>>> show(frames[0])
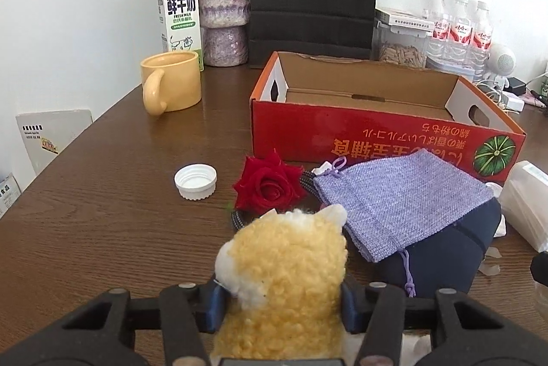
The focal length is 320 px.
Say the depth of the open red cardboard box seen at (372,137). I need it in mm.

~325 millimeters.

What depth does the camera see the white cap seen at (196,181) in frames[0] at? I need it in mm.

~296 millimeters.

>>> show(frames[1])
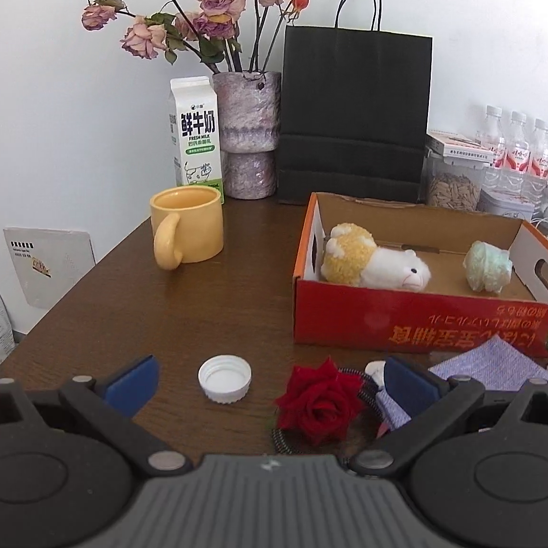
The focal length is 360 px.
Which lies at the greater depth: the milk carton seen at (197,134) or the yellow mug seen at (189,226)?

The milk carton.

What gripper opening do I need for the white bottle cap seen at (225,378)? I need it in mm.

~42 millimeters.

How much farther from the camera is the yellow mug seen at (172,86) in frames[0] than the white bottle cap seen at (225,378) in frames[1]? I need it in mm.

175 millimeters.

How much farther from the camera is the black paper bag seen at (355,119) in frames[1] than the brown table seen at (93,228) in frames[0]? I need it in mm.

287 millimeters.

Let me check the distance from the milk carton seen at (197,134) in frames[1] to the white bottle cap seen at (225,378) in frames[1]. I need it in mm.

~435 millimeters.

